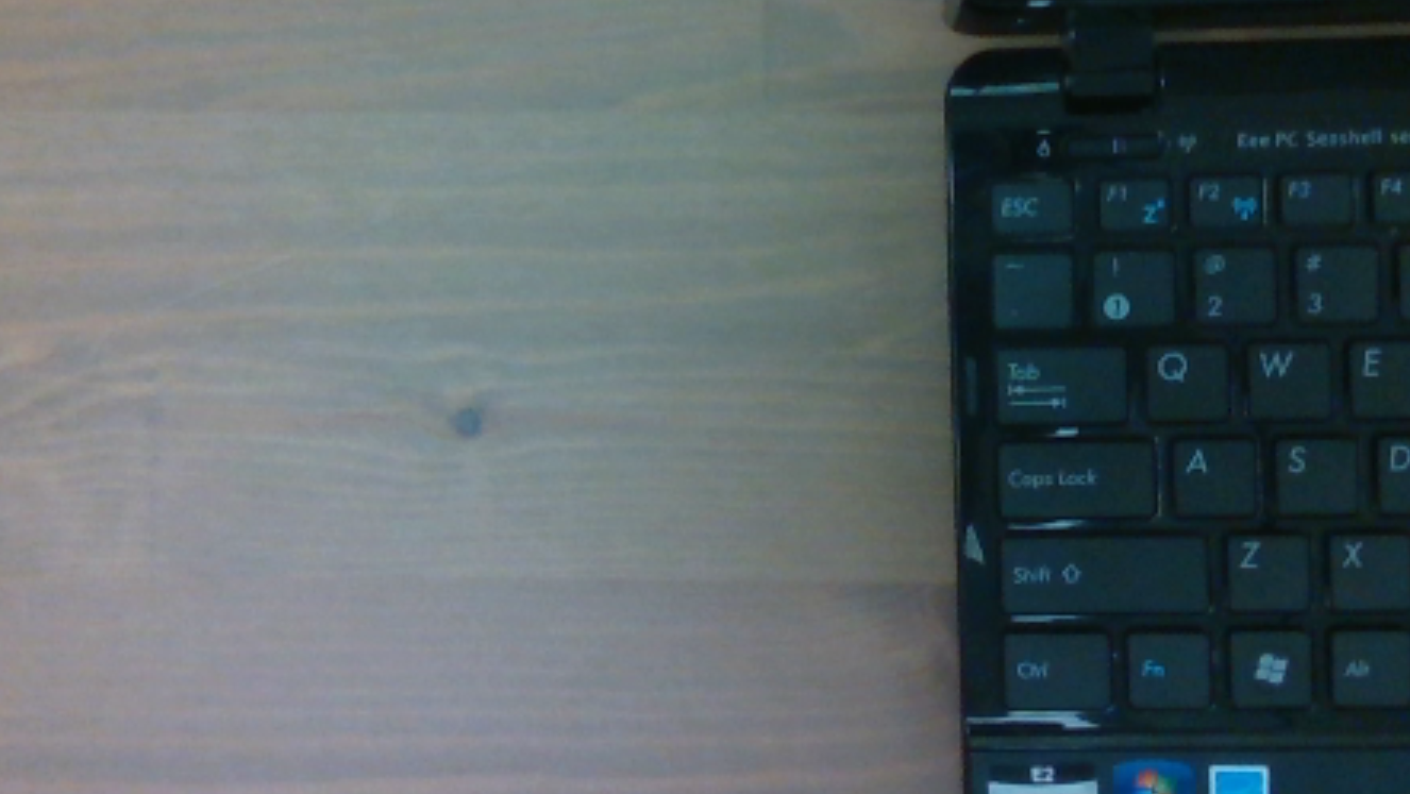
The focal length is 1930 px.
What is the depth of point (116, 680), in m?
0.373
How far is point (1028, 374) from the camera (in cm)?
33.1
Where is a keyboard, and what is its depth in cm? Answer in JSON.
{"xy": [1335, 460], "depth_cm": 32.7}
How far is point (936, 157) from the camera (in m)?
0.374
